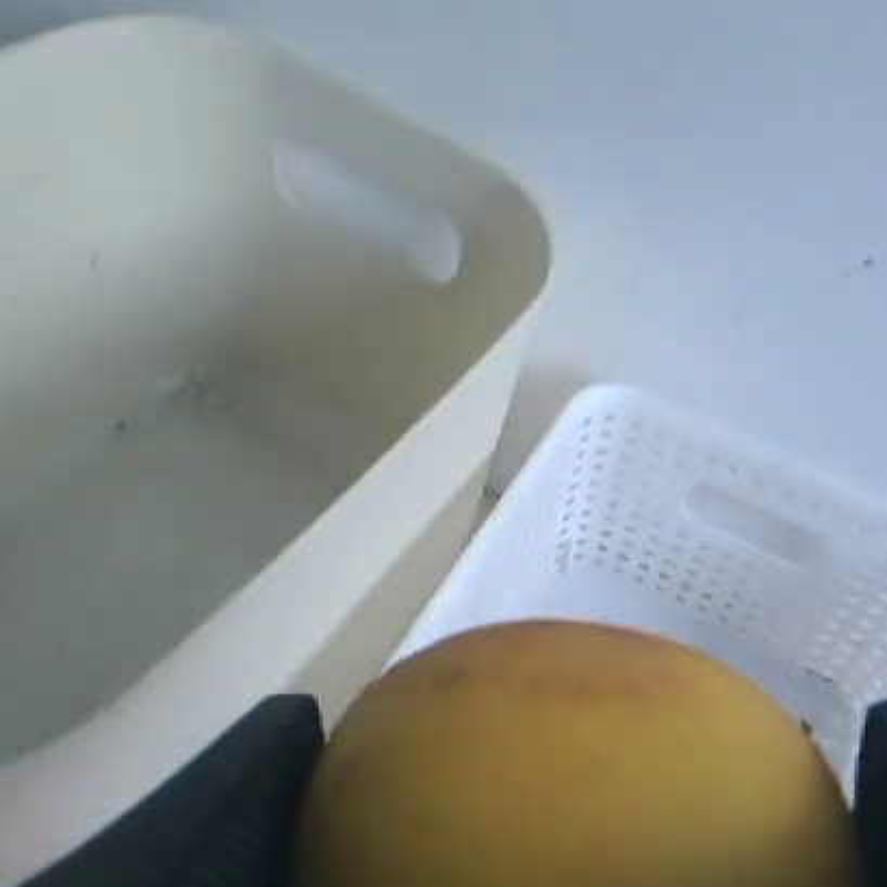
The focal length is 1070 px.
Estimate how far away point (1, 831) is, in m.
0.200
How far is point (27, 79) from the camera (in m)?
0.324
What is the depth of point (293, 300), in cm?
41.0
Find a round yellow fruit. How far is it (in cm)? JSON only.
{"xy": [573, 836], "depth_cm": 8.8}
